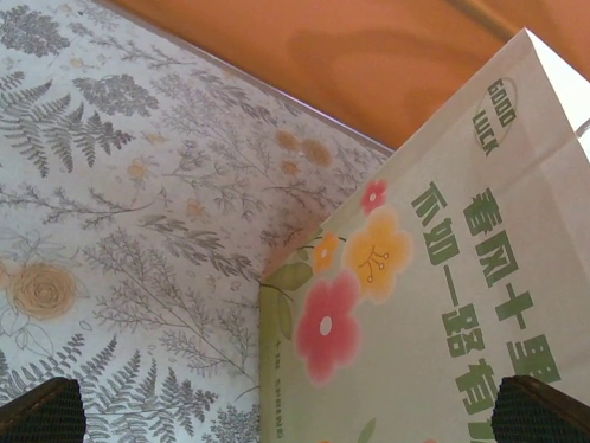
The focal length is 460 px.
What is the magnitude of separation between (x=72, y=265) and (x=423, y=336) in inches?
9.40

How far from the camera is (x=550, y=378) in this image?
0.154 metres

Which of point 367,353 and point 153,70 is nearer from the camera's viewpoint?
point 367,353

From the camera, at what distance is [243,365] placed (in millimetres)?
345

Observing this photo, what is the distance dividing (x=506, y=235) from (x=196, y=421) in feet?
0.756

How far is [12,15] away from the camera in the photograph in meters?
0.405

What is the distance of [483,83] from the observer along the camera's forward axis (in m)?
0.224

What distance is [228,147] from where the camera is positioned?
0.462 metres

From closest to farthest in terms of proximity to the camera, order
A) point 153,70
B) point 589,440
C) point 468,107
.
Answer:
point 589,440 → point 468,107 → point 153,70

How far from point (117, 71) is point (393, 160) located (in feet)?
0.982

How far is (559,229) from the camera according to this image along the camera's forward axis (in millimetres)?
167

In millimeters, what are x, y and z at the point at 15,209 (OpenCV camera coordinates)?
(-195, -9, 315)

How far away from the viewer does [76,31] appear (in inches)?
17.14

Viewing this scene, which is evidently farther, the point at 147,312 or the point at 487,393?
the point at 147,312

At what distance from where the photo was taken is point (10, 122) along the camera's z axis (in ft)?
1.143

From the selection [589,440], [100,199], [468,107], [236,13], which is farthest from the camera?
[236,13]

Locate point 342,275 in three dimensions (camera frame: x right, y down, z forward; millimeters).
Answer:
(29, 33, 285)

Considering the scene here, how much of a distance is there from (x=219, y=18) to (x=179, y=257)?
30.8 cm

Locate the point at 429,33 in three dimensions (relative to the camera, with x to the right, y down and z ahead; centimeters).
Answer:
(15.4, -21.6, 54.2)

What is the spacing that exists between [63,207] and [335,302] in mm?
211

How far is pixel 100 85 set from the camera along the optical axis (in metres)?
0.416

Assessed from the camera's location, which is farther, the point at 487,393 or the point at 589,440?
the point at 487,393
